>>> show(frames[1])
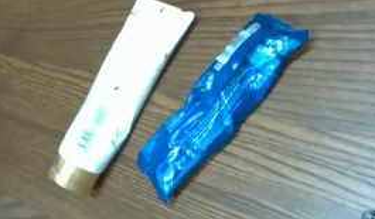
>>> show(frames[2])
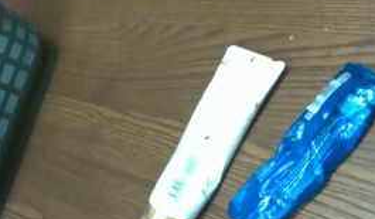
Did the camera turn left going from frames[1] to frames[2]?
yes
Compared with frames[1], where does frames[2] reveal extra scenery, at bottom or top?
top
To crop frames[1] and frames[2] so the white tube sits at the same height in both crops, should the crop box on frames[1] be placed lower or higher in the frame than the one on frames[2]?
higher
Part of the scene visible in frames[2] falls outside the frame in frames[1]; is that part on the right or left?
left
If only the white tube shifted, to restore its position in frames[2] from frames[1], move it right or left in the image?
right
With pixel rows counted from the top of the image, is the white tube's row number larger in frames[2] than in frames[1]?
yes
